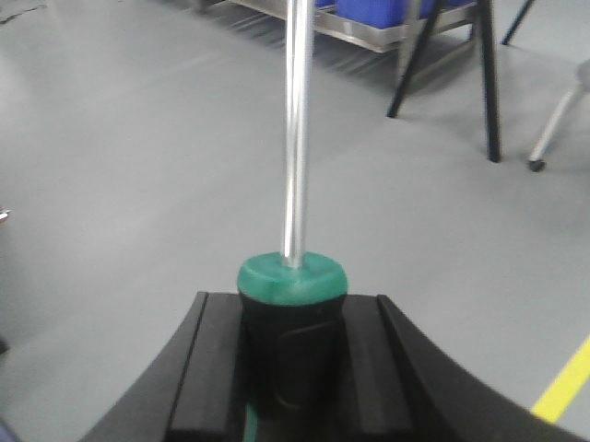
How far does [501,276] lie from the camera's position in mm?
1506

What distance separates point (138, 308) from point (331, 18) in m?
1.661

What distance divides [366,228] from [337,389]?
5.375ft

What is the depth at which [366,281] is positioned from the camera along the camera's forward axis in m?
1.535

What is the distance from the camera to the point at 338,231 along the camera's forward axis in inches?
67.31

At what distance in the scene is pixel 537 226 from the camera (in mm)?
1655

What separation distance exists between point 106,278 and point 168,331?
0.352 meters

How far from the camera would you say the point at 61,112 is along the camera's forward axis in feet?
8.278

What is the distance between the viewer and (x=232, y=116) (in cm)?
237.5

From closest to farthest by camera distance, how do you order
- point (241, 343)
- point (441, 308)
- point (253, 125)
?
1. point (241, 343)
2. point (441, 308)
3. point (253, 125)

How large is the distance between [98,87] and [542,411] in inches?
104.57

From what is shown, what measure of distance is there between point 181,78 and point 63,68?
2.765 feet

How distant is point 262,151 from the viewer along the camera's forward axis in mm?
2124

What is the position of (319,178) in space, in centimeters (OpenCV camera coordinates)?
(11.2, -12.1, 195.1)

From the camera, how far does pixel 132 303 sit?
1545mm

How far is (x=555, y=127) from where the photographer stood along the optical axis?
1.734m

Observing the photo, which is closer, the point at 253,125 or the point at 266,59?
the point at 253,125

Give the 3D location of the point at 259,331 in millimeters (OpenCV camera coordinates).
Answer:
(-7, 28, 101)

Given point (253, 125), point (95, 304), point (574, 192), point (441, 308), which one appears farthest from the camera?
point (253, 125)

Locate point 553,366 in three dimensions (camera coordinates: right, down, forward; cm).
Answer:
(72.1, 44.3, 127.5)

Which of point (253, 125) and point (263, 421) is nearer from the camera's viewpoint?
point (263, 421)

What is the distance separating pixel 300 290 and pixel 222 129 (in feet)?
7.390

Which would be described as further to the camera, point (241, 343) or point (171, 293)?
point (171, 293)
